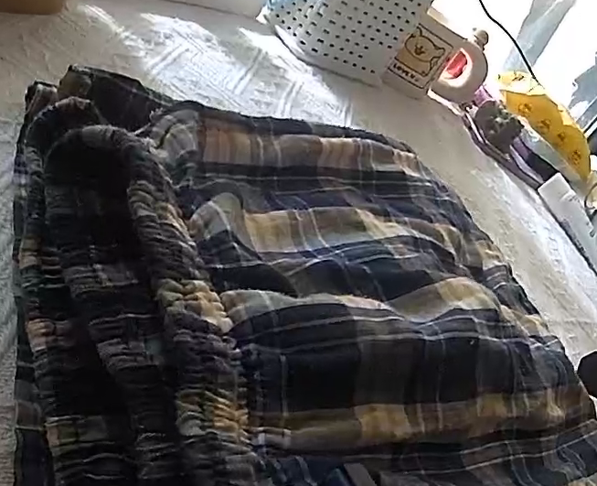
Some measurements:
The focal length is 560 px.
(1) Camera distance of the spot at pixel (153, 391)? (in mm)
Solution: 109 millimeters from the camera.
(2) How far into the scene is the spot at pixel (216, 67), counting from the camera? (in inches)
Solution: 13.0 inches or so.
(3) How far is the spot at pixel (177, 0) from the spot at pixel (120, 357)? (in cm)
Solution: Close to 34.0 centimeters.
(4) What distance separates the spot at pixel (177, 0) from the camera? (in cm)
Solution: It's about 38.1 centimeters away.
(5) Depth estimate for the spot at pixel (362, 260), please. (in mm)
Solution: I'd say 171 millimeters.
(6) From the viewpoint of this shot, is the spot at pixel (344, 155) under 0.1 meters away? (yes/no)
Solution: No.
